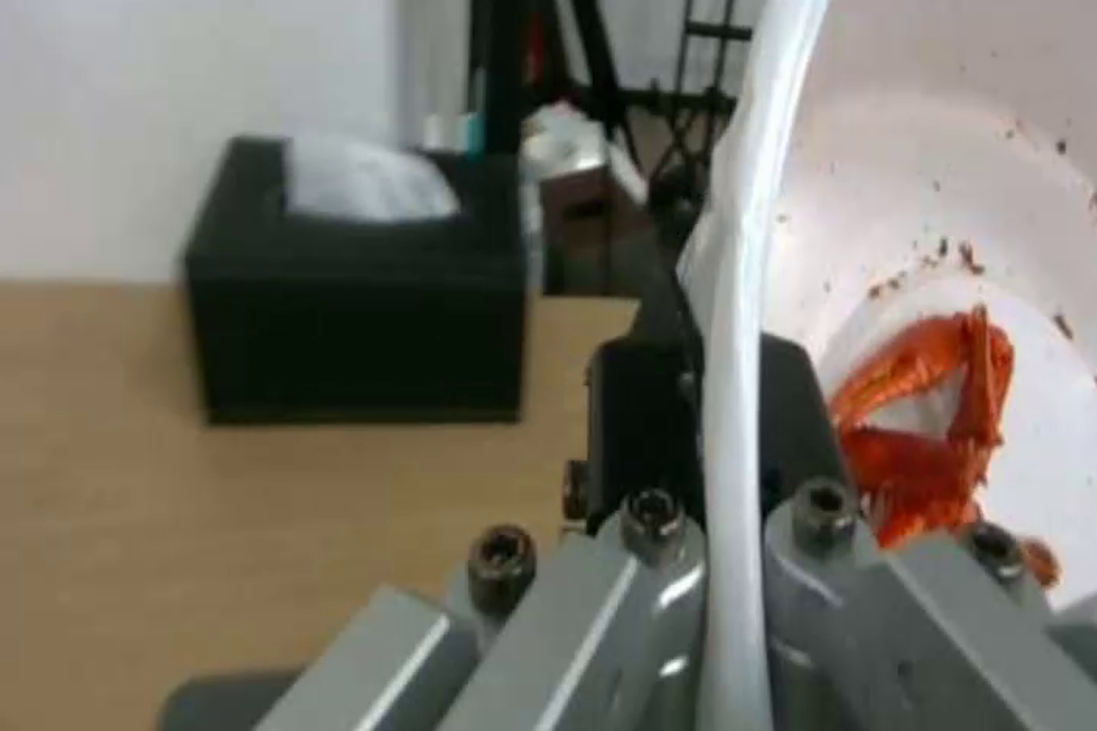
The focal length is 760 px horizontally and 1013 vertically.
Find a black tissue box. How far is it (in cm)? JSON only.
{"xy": [355, 294], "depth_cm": 44.7}
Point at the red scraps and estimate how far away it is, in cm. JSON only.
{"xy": [925, 468], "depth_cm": 20.1}
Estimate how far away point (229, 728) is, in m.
0.352
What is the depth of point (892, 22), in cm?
19.1
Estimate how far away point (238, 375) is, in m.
0.456
